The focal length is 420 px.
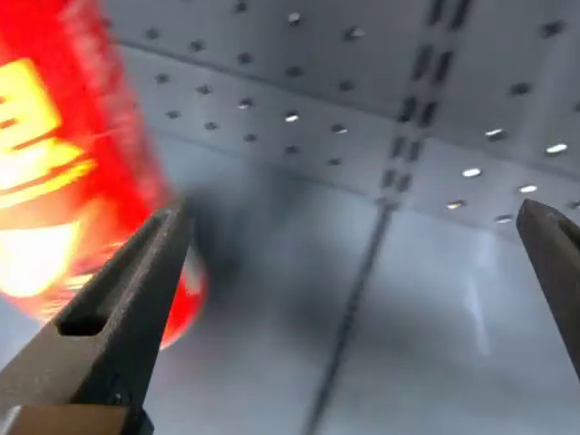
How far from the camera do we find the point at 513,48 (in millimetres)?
134

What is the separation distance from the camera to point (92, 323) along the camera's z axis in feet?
0.283

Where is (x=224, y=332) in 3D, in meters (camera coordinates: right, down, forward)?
(-0.030, 0.054, 0.205)

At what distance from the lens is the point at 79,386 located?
7.0 centimetres

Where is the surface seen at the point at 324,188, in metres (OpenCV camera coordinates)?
(0.018, -0.015, 0.228)

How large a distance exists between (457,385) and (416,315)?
37mm

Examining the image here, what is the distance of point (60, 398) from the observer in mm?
68

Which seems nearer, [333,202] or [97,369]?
[97,369]

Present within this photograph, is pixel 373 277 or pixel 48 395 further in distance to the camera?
pixel 373 277

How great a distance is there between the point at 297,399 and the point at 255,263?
0.070 m

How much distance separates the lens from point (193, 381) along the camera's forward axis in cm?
19.3

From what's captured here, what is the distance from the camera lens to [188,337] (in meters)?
0.205

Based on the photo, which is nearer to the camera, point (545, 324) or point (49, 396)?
point (49, 396)

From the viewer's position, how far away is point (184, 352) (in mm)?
200

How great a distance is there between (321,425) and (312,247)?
0.085 meters

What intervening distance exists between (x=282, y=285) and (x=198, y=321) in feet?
0.143

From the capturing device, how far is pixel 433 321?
0.671ft

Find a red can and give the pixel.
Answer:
[21, 158]
